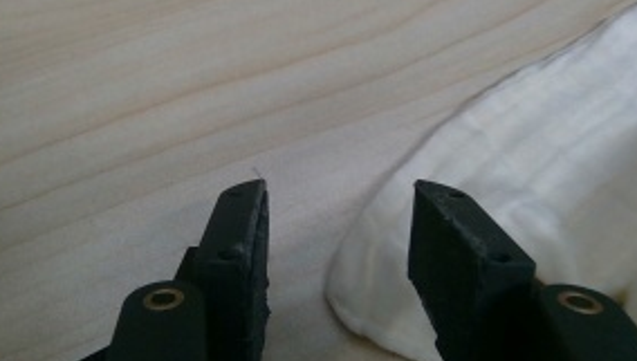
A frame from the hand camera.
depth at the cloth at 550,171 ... 0.137 metres.
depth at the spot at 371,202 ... 0.129 metres.
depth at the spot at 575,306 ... 0.070 metres.
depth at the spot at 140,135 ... 0.132 metres.
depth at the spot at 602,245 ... 0.128 metres.
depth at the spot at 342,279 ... 0.119 metres.
